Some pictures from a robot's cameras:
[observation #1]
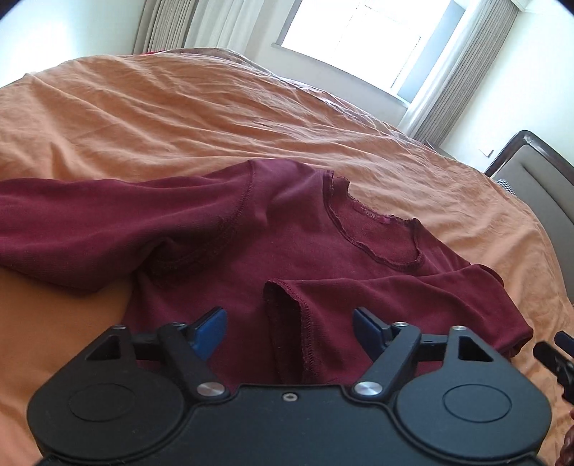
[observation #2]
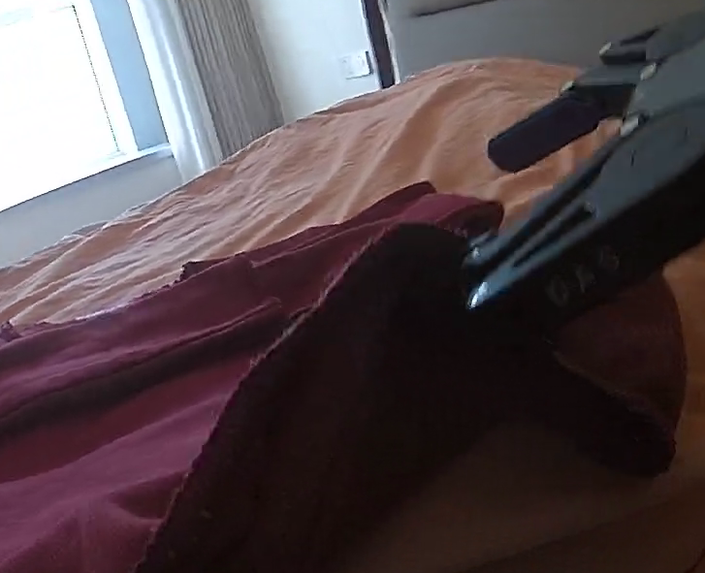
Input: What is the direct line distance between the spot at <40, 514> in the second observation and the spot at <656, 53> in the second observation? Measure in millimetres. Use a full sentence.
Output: The actual distance between the spot at <40, 514> in the second observation and the spot at <656, 53> in the second observation is close to 294 mm.
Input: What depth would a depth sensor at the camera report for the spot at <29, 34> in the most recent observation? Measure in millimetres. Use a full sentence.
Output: Seen from the camera, the spot at <29, 34> in the most recent observation lies at a depth of 3288 mm.
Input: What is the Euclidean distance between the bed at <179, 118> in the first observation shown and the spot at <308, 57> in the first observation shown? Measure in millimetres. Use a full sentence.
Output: The distance from the bed at <179, 118> in the first observation shown to the spot at <308, 57> in the first observation shown is 2296 mm.
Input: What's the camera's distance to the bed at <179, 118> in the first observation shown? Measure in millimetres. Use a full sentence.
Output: The estimated depth of the bed at <179, 118> in the first observation shown from the camera is 345 mm.
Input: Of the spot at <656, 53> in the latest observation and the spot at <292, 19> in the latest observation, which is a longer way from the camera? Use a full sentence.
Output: Between the spot at <656, 53> in the latest observation and the spot at <292, 19> in the latest observation, the one lying at greater depth is the spot at <292, 19> in the latest observation.
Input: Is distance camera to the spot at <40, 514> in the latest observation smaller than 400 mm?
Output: yes
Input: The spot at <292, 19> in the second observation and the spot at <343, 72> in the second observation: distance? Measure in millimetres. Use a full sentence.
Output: The 3D distance between the spot at <292, 19> in the second observation and the spot at <343, 72> in the second observation comes to 374 mm.
